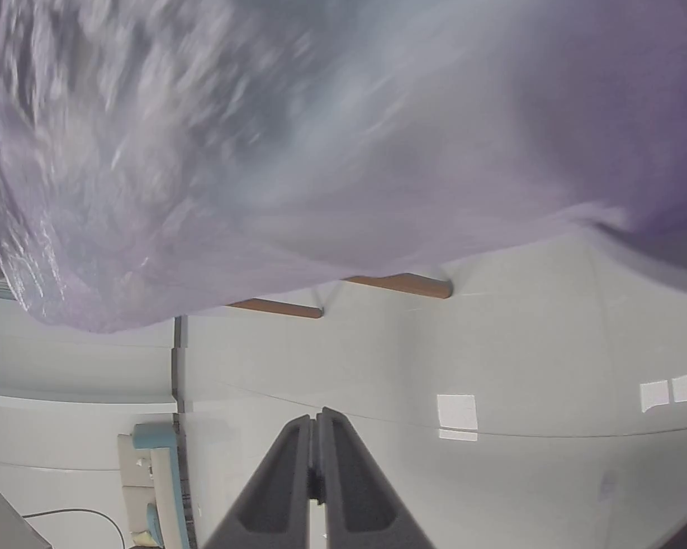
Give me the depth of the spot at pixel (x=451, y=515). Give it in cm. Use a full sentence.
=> The spot at pixel (x=451, y=515) has a depth from the camera of 37.2 centimeters.
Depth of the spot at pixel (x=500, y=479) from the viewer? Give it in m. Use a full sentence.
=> From the viewpoint of this photo, the spot at pixel (x=500, y=479) is 0.329 meters away.
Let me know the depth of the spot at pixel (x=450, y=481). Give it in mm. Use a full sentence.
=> From the viewpoint of this photo, the spot at pixel (x=450, y=481) is 388 millimeters away.
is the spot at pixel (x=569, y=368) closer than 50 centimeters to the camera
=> yes
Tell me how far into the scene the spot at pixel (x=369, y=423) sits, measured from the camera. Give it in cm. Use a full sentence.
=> Measured from the camera, the spot at pixel (x=369, y=423) is 54.8 centimeters away.
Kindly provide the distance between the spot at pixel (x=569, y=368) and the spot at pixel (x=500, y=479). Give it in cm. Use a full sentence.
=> The Euclidean distance from the spot at pixel (x=569, y=368) to the spot at pixel (x=500, y=479) measures 18.6 centimeters.
